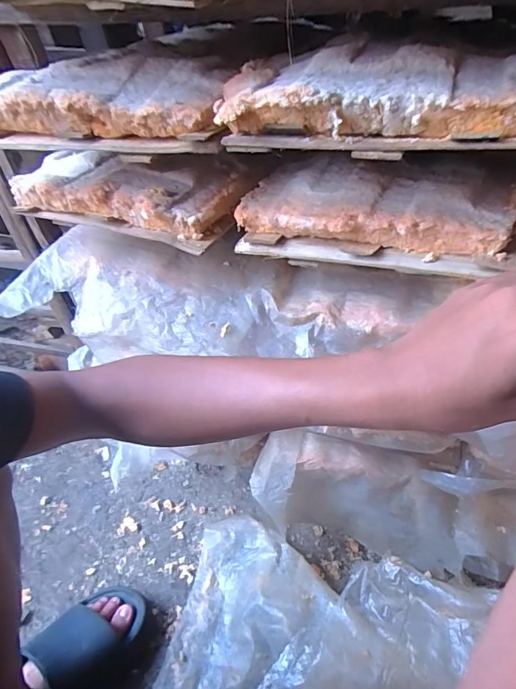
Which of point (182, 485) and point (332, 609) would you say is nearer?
point (332, 609)

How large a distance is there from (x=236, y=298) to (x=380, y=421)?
0.821 ft

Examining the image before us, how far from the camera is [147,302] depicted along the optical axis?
0.453 metres

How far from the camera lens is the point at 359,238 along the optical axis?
0.338m

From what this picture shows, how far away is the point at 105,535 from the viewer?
714 millimetres

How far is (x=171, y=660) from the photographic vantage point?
1.813 ft

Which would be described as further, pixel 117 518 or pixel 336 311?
pixel 117 518

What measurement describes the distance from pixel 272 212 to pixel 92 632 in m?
0.579

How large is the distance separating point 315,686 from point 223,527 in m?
0.249

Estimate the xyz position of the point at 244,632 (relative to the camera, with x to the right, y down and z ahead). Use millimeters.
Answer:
(-16, 388, 546)

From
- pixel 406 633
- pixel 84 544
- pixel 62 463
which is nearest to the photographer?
pixel 406 633

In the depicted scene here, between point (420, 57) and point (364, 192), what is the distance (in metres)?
0.093

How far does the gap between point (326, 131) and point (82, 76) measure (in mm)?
238

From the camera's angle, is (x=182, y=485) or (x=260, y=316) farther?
(x=182, y=485)

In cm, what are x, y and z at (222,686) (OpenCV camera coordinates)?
(-4.3, 43.3, 51.0)

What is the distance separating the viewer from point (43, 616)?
637 mm

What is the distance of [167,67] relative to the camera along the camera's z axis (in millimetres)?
373

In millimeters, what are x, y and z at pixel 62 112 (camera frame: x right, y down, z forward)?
(-151, -180, 356)

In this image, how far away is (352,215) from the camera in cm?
32.7

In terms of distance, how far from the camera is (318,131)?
284 millimetres

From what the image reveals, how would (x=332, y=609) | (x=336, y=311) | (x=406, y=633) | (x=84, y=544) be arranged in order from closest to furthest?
(x=336, y=311) < (x=406, y=633) < (x=332, y=609) < (x=84, y=544)

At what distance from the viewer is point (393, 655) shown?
449 mm

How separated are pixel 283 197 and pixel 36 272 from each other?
0.297m
